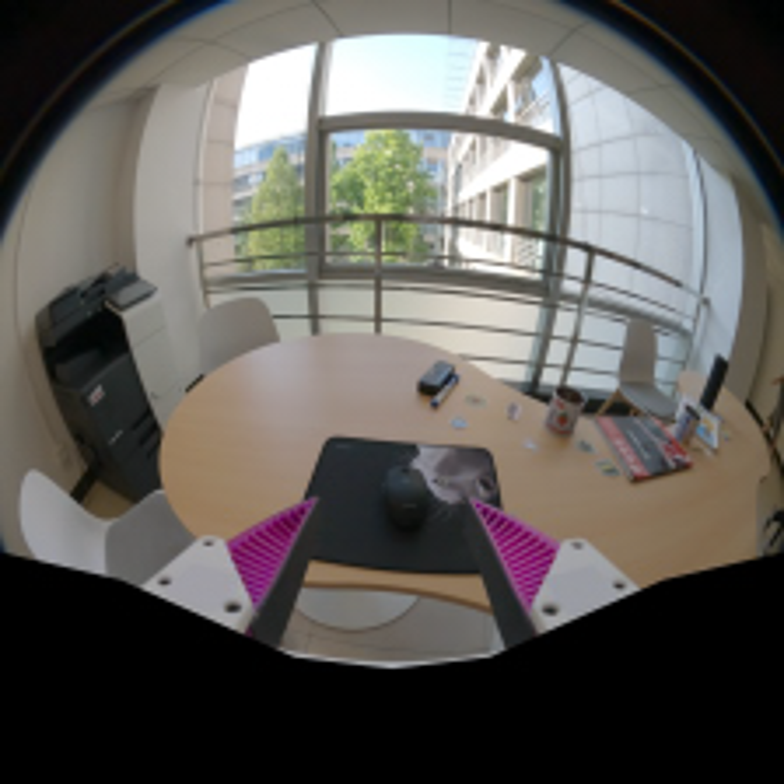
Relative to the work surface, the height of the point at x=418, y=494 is 4.6 cm.
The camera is 37.7 cm above the work surface.
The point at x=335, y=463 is 0.0 cm above the work surface.
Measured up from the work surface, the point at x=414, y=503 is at 4.5 cm.
